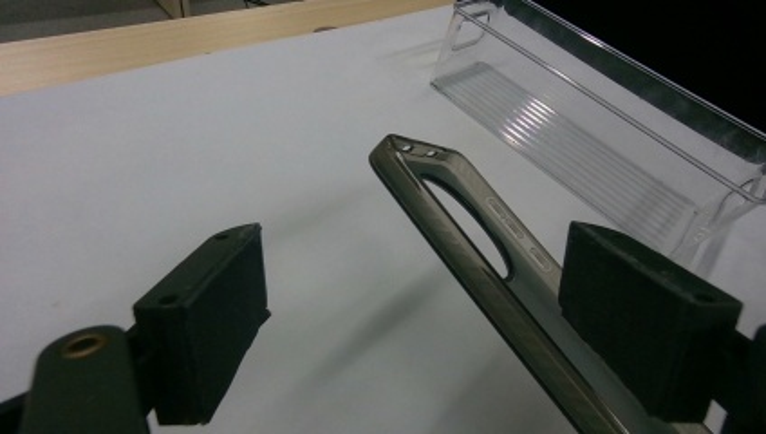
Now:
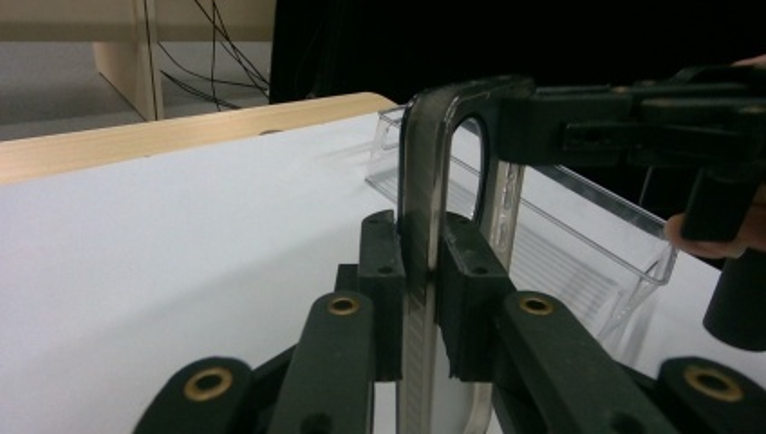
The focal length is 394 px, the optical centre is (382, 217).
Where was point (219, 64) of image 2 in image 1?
out of view
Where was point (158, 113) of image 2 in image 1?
[184, 9]
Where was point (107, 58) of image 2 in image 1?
out of view
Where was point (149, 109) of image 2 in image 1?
[174, 5]
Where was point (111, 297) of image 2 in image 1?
[199, 196]
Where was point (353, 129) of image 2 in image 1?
[411, 27]
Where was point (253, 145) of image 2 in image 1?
[311, 43]
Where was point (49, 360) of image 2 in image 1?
[157, 252]
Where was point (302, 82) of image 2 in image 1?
out of view
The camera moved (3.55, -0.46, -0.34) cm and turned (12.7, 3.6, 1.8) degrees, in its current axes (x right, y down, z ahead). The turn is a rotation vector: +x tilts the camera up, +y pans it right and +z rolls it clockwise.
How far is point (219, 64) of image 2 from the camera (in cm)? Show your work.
Match in image 1: out of view, so can't triangulate
Depth by eye ≈ 208.4 cm
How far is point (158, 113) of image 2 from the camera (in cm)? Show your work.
Match in image 1: (184, 9)
Lens distortion: small
Without the rotation = (184, 9) rotated by (-12.7, -3.6, -1.8) degrees = (166, 112)
Disparity in x = 166 − 158 = 8 px, too small to triangulate
Depth by eye ≈ 157.6 cm
